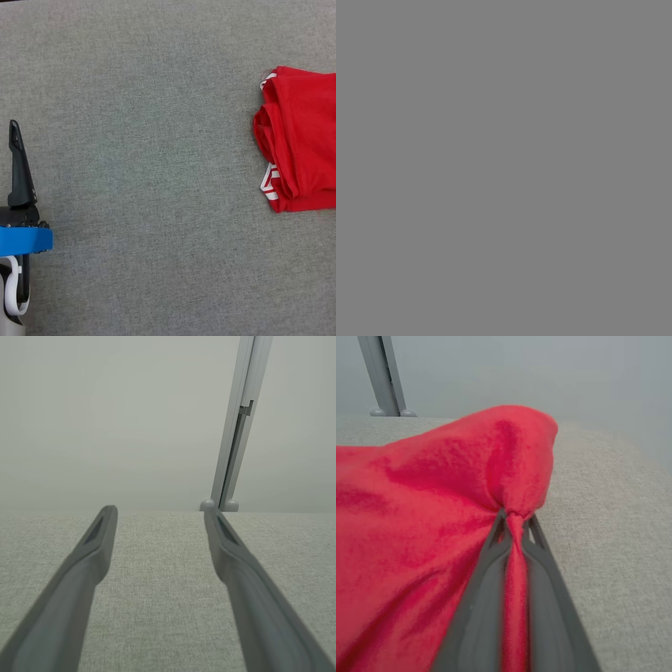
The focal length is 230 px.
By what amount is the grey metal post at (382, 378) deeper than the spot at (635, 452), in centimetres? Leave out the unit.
23.5
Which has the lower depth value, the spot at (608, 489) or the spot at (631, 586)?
spot at (631, 586)
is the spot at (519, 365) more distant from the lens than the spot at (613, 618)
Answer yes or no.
Yes.
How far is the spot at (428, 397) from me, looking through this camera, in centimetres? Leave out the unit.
54.1
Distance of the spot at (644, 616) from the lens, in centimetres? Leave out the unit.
13.2
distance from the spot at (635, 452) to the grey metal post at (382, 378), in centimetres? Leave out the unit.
54.4
